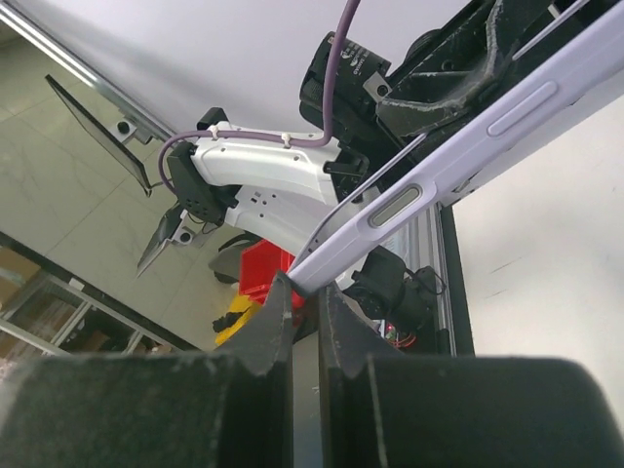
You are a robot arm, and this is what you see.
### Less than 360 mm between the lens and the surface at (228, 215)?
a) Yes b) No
b)

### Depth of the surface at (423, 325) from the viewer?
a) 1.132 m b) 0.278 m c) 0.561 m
c)

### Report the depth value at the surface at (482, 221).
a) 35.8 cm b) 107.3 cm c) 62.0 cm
c)

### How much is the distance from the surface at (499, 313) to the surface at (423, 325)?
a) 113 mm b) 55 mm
a)

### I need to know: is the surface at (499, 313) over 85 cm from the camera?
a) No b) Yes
a)

